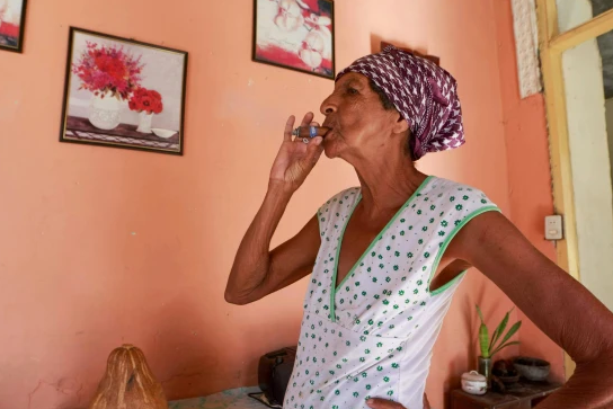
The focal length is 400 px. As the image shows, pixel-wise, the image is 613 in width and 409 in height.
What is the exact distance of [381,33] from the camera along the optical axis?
2116 mm

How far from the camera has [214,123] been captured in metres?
1.63

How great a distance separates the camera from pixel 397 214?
799 mm

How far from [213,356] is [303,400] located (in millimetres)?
858

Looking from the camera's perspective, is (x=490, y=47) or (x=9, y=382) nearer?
(x=9, y=382)

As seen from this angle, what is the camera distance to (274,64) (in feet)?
5.88

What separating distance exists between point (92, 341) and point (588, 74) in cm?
268

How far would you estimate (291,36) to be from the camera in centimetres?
184

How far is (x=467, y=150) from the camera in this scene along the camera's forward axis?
7.50ft

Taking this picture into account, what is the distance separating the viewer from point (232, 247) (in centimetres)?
160

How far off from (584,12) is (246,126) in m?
1.99

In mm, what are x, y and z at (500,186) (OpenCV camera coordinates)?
(1095, -99, 2354)

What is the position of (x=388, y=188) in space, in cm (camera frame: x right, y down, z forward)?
(18, -3, 92)

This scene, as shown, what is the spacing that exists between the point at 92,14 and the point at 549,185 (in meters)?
2.22

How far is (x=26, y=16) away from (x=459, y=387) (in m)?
2.41

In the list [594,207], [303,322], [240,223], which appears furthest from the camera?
[594,207]

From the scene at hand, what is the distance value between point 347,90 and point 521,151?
1.72m

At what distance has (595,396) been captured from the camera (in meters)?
0.57

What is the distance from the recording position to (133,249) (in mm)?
1420

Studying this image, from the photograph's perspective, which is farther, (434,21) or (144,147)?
(434,21)

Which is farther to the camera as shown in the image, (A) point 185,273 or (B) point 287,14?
(B) point 287,14

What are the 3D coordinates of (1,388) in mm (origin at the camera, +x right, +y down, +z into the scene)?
(-934, 562, 1173)

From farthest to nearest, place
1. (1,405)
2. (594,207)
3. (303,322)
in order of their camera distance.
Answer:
(594,207) → (1,405) → (303,322)
